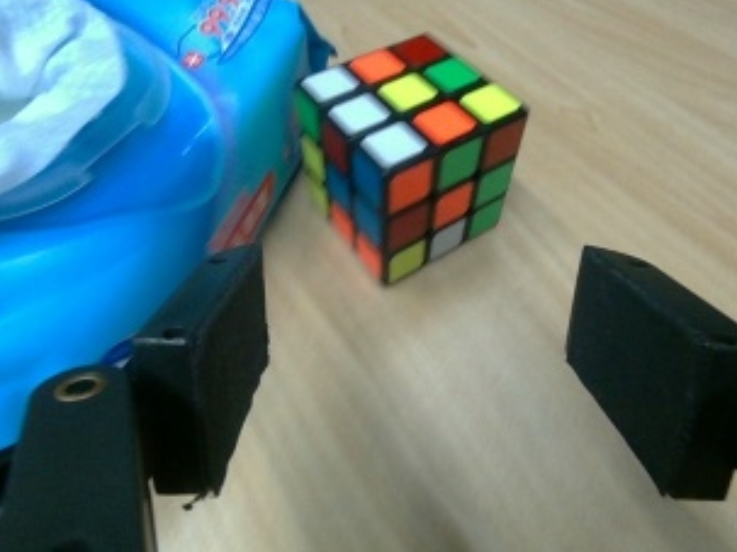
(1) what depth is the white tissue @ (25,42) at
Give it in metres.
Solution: 0.160 metres.
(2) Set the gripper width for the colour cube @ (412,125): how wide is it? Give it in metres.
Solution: 0.081 metres.
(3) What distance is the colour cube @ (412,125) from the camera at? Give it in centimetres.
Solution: 16.4 centimetres.
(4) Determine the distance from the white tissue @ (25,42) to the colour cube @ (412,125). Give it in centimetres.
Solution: 12.1 centimetres.
